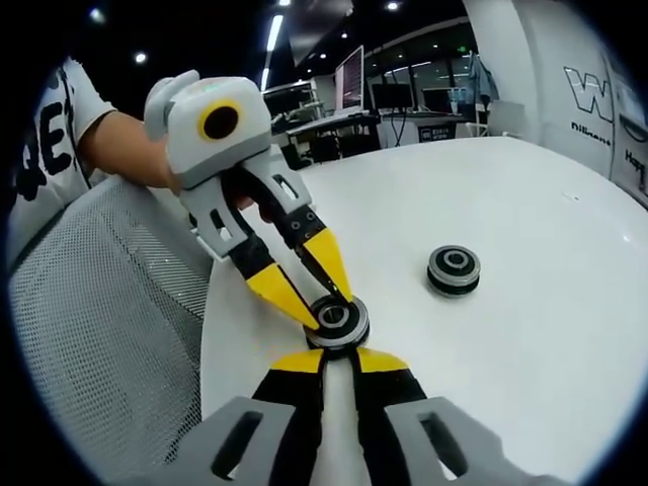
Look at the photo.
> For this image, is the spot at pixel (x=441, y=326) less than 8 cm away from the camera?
No
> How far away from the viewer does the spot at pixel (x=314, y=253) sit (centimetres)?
Roughly 13.1 cm from the viewpoint.
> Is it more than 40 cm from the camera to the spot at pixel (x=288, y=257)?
No
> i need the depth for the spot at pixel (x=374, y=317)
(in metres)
It's roughly 0.142 m from the lens.
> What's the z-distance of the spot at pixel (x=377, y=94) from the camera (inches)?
78.3 in or so.
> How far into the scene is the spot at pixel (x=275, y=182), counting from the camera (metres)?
The spot at pixel (x=275, y=182) sits about 0.137 m away.
